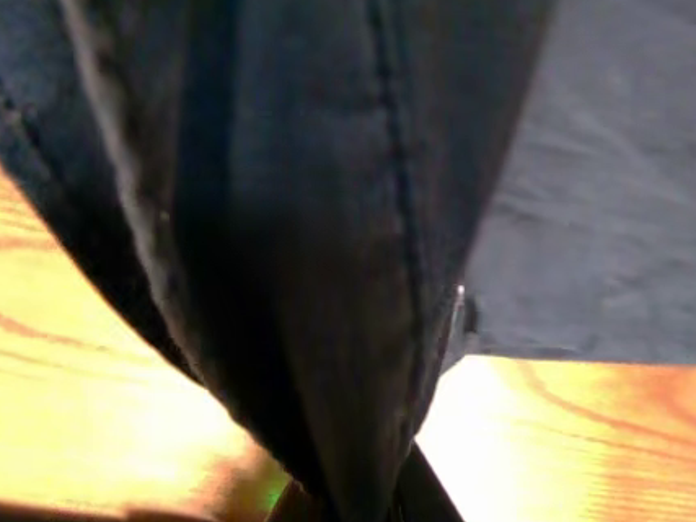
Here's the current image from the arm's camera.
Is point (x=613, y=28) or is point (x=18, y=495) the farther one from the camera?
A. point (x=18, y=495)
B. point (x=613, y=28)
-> A
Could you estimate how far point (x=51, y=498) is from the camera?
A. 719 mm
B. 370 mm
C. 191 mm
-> B
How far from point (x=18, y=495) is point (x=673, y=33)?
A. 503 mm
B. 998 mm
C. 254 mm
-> A
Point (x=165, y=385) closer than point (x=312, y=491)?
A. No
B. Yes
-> A
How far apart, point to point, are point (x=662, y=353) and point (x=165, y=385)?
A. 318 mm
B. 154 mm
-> A
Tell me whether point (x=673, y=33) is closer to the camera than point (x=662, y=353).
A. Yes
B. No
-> A
